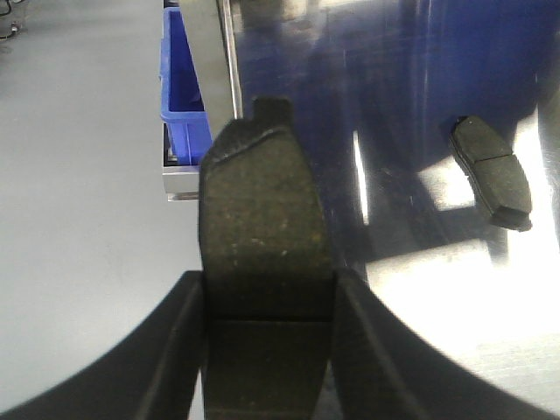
As seen in the photo, which lies farther from the camera: the spot at pixel (58, 87) or the spot at pixel (246, 33)?
=> The spot at pixel (58, 87) is more distant.
distance from camera to the spot at pixel (76, 108)?
=> 1546 mm, roughly.
Camera-to-spot at pixel (355, 332) range?
=> Maybe 91 mm.
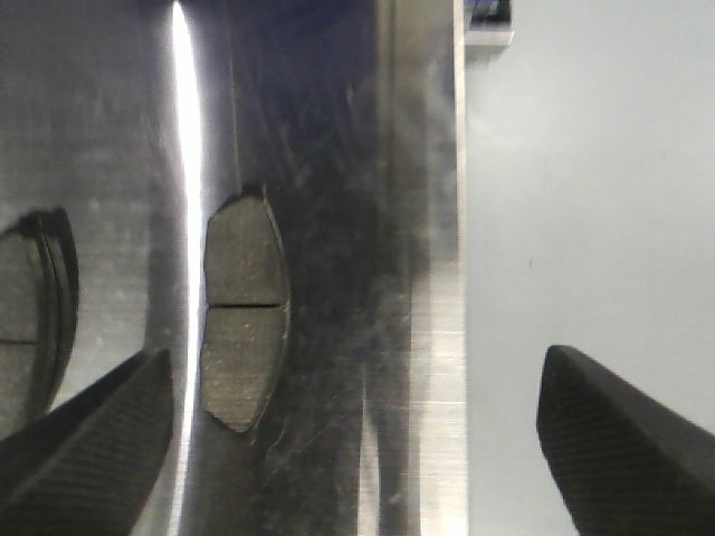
distance from camera to the spot at pixel (13, 389)?
=> 252 mm, roughly.
Camera-to-spot at pixel (335, 56) range?
=> Maybe 261 mm.
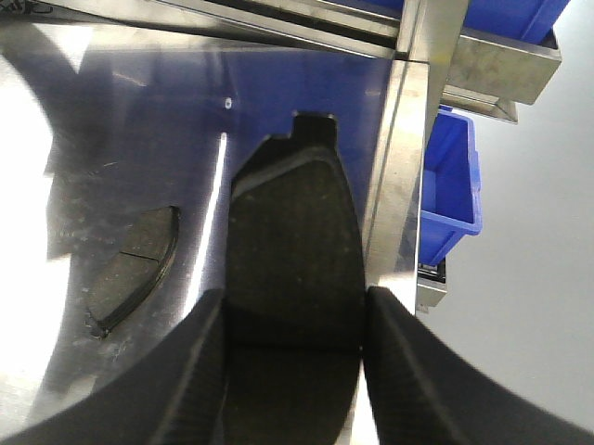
distance from camera to the spot at pixel (537, 279)?
=> 1387 mm, roughly.
Camera-to-spot at pixel (401, 78) range?
=> Maybe 513 mm.
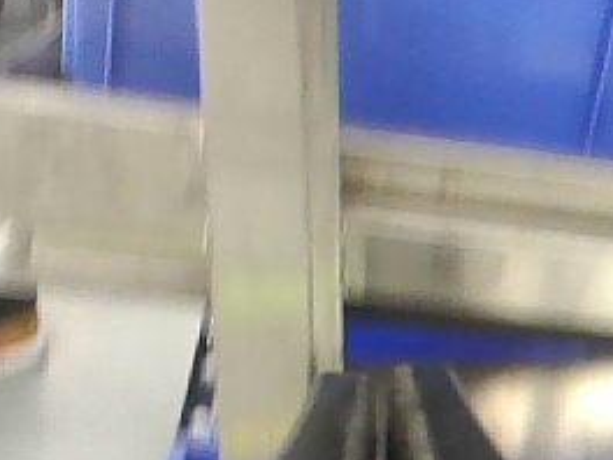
distance from camera to the spot at pixel (221, 205)?
=> 547 mm, roughly.
Camera-to-spot at pixel (588, 191) range?
=> Maybe 598 mm.
